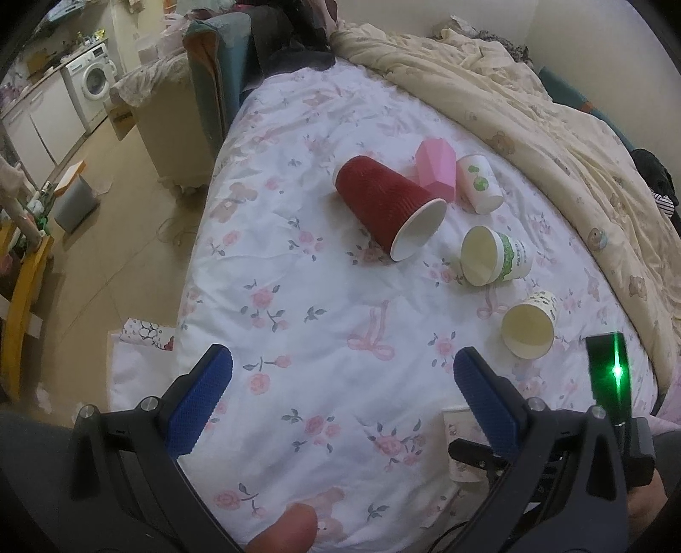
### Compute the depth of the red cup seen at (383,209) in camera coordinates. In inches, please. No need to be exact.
10 in

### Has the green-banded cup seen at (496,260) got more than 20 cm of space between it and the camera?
Yes

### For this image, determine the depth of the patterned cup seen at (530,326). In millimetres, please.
236 mm

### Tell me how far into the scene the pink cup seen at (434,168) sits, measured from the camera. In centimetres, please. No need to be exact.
33 cm

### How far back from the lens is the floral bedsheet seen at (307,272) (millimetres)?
277 mm

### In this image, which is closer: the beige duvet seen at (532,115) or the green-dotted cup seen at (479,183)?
The green-dotted cup

